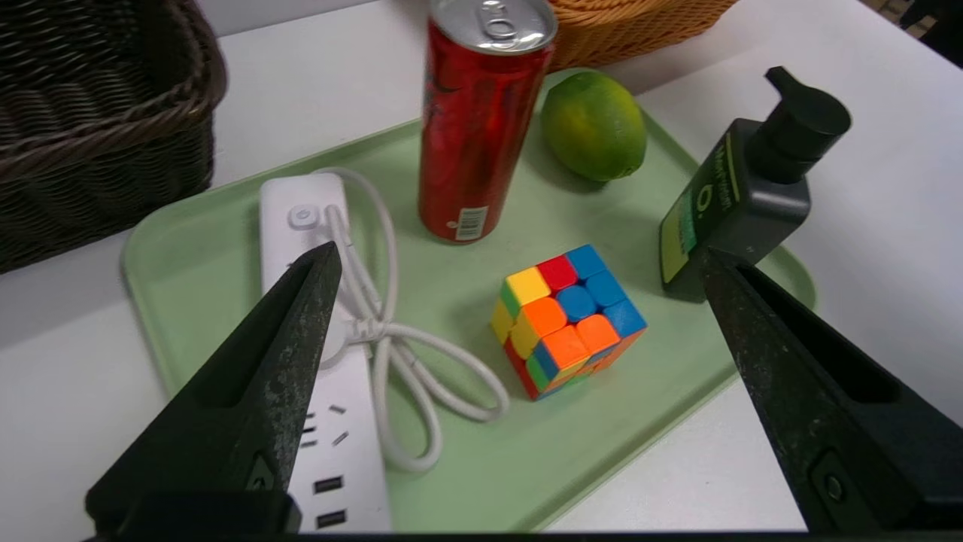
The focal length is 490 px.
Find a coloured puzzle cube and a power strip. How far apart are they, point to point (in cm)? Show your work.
Coloured puzzle cube: pixel (566, 318), depth: about 24.3 cm
Power strip: pixel (335, 488), depth: about 21.3 cm
Difference across the image: about 12.9 cm
Depth difference = 24.3 - 21.3 = 3.0 cm
Distance = sqrt(difference across the image^2 + depth difference^2) = sqrt(12.9^2 + 3.0^2) = 13.2 cm
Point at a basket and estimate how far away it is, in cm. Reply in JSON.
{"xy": [111, 62], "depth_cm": 34.6}
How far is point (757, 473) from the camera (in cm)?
27.2
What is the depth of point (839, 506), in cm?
7.5
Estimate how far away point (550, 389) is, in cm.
26.0
